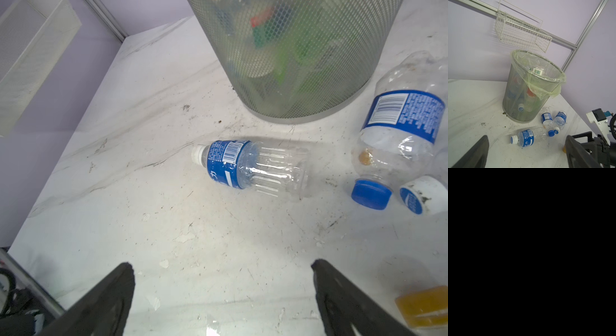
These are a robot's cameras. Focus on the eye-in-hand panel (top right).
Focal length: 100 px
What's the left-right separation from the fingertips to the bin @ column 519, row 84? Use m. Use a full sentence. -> Relative to the jaws, the side-to-side position of the bin @ column 519, row 84 is 0.03 m left.
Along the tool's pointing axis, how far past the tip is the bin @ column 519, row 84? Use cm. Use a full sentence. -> Along the tool axis, the bin @ column 519, row 84 sits beyond the tool tip by 31 cm.
